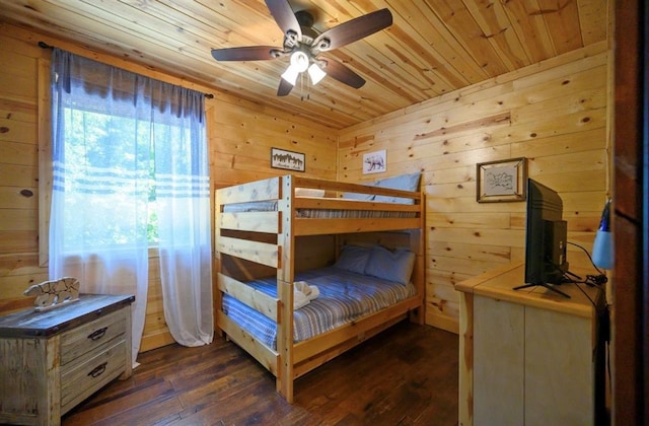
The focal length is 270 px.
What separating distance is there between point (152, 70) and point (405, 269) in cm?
284

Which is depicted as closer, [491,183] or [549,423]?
[549,423]

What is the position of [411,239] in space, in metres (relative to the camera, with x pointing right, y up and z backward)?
(0.92, -0.28, -2.82)

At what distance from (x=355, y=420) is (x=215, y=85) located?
2.82m

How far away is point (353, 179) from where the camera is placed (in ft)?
11.6

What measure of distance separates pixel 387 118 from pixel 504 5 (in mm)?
1636

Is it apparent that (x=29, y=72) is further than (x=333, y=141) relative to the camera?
No

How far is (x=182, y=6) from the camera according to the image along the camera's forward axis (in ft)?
5.01

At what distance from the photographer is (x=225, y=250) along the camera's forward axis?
236 centimetres

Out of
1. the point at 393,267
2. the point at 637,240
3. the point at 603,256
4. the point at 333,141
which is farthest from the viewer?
the point at 333,141

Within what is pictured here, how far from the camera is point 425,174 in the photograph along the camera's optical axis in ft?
9.08

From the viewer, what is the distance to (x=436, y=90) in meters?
2.55

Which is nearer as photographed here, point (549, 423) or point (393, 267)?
point (549, 423)

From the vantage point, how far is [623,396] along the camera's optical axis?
1.07ft

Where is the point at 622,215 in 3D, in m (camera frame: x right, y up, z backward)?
(0.36, 0.00, -0.32)

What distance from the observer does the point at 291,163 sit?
318cm

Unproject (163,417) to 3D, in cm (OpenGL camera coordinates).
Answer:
(-90, -114, -149)

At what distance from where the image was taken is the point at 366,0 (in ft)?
4.88

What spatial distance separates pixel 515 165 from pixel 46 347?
3294 mm

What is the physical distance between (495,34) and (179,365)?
3.21 metres

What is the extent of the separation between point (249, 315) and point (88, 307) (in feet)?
3.24

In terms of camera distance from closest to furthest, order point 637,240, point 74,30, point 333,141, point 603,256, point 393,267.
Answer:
point 637,240, point 603,256, point 74,30, point 393,267, point 333,141

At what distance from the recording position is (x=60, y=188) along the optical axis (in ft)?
5.86
